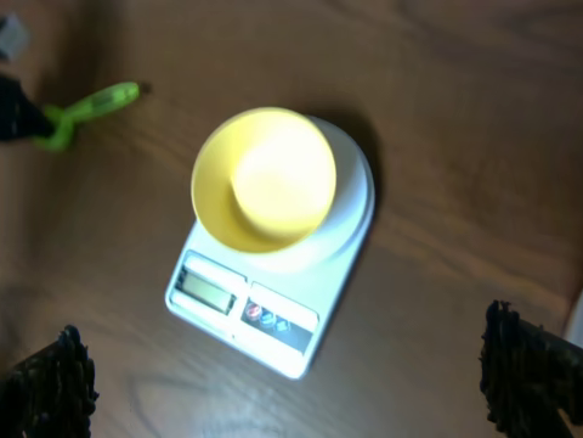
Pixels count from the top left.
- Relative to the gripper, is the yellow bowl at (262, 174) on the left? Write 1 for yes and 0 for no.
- 1
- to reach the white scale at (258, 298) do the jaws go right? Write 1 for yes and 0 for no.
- 0
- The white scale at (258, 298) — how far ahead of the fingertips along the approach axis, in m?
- Estimated 0.222m.
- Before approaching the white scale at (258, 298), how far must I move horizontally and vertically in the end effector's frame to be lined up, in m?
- Go 0.016m left and 0.144m down.
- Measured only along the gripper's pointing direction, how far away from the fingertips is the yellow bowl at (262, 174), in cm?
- That'd be 26.8cm.
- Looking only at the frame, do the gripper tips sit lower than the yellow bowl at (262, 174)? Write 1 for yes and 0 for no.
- 1.
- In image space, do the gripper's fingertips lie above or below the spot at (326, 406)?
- In the image, the gripper's fingertips are above the spot at (326, 406).
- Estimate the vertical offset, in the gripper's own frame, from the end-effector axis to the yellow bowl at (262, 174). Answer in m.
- The gripper should go 0.042m down.
